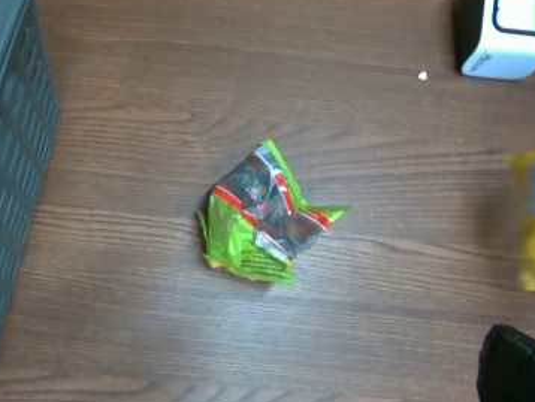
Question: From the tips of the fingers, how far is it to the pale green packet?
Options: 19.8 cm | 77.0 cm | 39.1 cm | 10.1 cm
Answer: 39.1 cm

